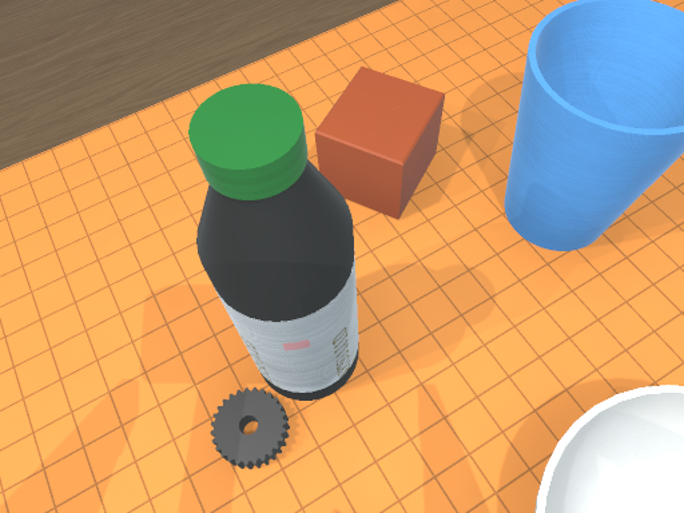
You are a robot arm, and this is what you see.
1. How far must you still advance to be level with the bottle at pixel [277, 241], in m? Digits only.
0.091
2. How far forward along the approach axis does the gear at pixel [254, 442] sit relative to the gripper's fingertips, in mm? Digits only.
141
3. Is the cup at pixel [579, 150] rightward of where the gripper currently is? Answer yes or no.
Yes
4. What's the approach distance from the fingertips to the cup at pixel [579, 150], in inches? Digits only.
6.7
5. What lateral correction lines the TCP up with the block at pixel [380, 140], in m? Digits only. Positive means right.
+0.025
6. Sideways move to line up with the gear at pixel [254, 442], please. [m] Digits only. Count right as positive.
-0.037
